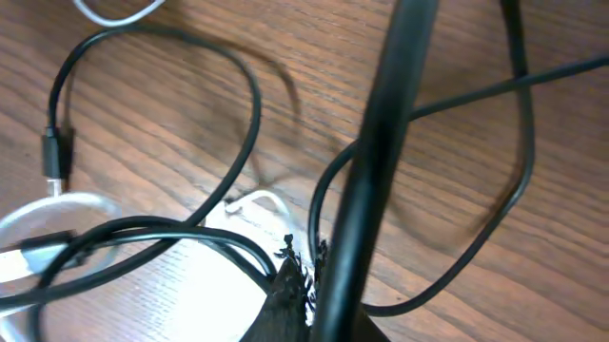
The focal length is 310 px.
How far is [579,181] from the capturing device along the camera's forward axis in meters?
0.159

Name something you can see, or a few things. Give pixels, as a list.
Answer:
- black cable (190, 221)

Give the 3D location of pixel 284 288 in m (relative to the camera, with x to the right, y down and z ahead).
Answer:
(-0.004, 0.030, 0.077)

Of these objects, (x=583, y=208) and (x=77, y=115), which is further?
(x=77, y=115)

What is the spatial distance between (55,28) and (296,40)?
0.157 m

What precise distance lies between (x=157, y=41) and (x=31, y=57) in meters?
0.090

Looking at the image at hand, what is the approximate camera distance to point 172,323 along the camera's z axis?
202 millimetres

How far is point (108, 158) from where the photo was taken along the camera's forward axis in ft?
0.651

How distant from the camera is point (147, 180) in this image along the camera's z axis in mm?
196

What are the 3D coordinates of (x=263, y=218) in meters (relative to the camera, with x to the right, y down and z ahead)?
(-0.023, 0.030, 0.187)

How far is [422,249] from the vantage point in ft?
0.572

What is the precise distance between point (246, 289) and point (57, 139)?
15.6cm

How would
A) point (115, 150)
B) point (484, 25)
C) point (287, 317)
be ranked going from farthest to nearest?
point (115, 150) > point (484, 25) > point (287, 317)

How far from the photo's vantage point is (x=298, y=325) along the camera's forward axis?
0.205 ft

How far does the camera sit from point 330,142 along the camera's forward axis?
0.177 metres

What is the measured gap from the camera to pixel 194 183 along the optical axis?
19.1cm

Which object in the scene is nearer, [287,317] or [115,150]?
[287,317]

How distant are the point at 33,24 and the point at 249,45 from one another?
146 mm
